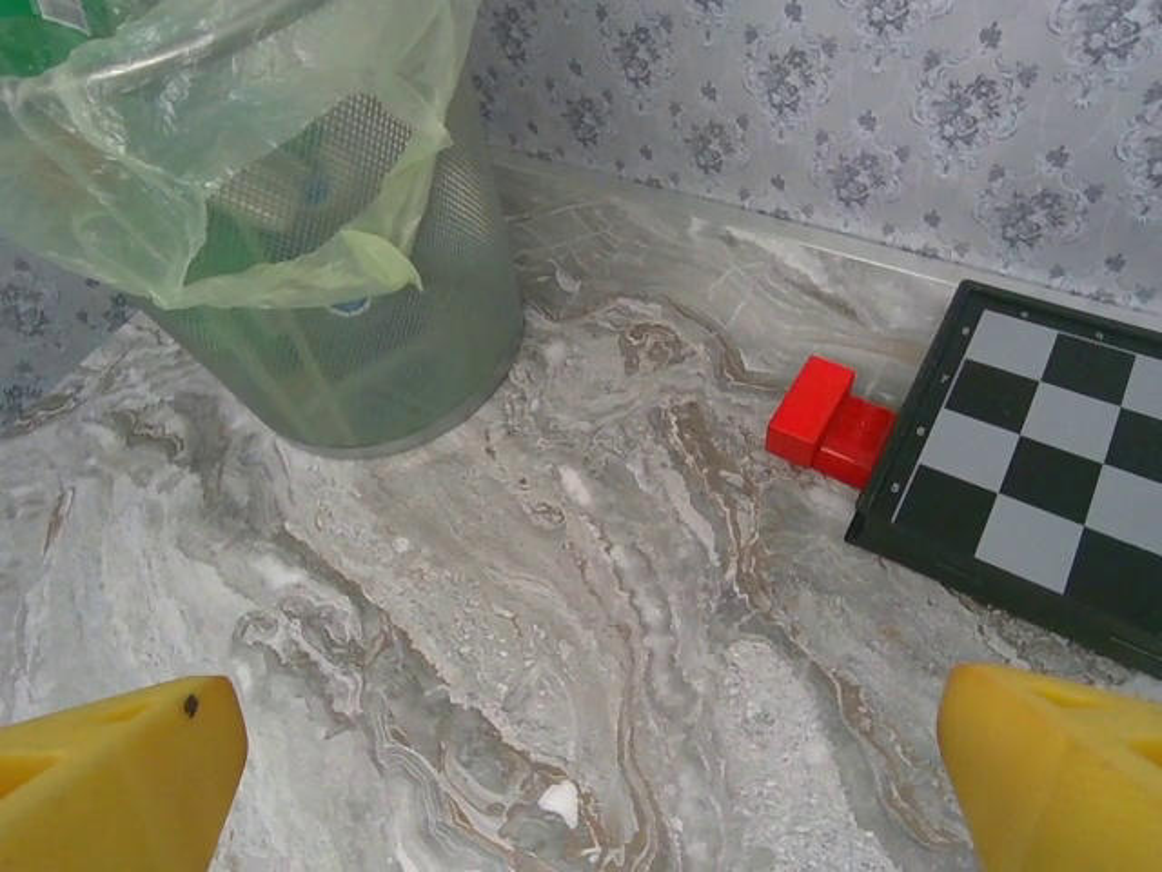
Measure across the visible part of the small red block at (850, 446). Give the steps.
Real span ≈ 5.0 cm
Edge pixels: (837, 478), (870, 403)
Span in the image = sqrt((870 - 837)^2 + (478 - 403)^2) = 82 px
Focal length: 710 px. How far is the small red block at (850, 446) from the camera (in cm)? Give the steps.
Distance = focal length * real span / span in the image = 710 * 5.0 / 82 = 43.3 cm
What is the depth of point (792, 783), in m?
0.339
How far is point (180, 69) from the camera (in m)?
0.232
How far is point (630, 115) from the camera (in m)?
0.573
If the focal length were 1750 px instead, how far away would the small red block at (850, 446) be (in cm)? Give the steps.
Distance = focal length * real span / span in the image = 1750 * 5.0 / 82 = 106.7 cm
